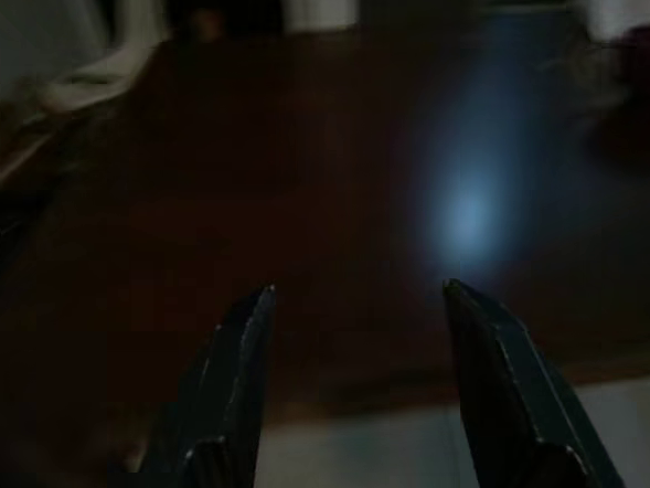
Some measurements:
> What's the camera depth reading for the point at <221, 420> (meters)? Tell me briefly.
Seen from the camera, the point at <221, 420> lies at a depth of 0.069 m.
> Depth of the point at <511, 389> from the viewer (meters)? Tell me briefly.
The point at <511, 389> appears at a camera distance of 0.074 m.
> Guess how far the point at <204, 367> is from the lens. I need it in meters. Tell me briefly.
The point at <204, 367> has a depth from the camera of 0.079 m.
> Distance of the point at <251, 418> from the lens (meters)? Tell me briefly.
Seen from the camera, the point at <251, 418> lies at a depth of 0.081 m.
